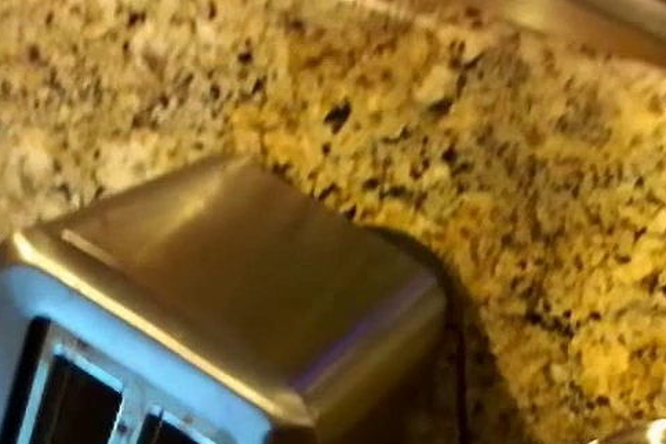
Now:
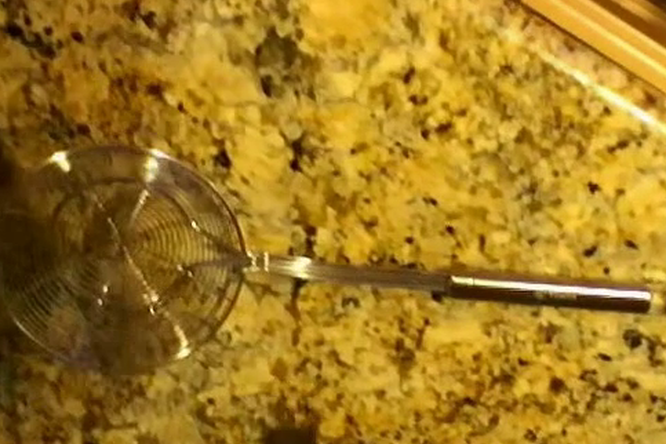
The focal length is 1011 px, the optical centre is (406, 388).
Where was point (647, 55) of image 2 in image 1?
out of view
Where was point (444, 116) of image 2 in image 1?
out of view
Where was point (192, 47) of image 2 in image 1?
out of view
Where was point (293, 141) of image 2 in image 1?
out of view
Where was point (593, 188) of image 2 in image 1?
out of view
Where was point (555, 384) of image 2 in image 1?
out of view
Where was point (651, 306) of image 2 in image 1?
out of view
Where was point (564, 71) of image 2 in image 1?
out of view
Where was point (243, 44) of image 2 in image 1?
out of view
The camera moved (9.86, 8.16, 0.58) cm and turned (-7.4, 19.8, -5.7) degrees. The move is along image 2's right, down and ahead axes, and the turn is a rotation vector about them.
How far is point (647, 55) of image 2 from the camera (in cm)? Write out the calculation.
Match in image 1: out of view, so can't triangulate
Depth by eye ≈ 58.6 cm
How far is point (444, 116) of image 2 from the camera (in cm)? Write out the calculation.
Match in image 1: out of view, so can't triangulate
Depth by eye ≈ 56.6 cm
